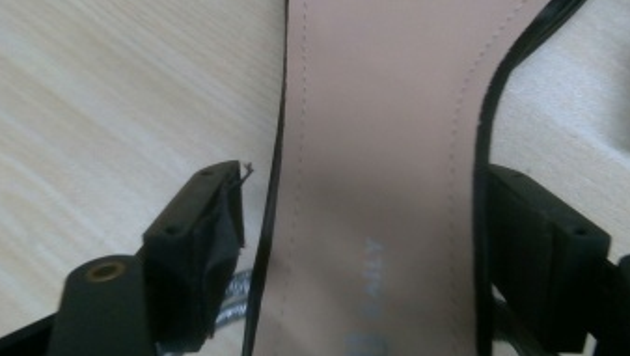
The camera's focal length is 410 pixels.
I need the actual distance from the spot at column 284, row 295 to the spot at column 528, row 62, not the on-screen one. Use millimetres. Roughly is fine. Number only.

95

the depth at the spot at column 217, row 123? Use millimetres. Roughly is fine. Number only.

133

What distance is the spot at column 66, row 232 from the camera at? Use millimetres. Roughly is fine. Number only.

150

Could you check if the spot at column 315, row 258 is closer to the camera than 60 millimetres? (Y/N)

N.

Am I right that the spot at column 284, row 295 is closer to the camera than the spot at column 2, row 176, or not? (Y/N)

Y.

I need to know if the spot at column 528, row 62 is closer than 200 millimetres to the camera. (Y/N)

Y.

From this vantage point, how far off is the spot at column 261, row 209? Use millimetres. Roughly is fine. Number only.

135

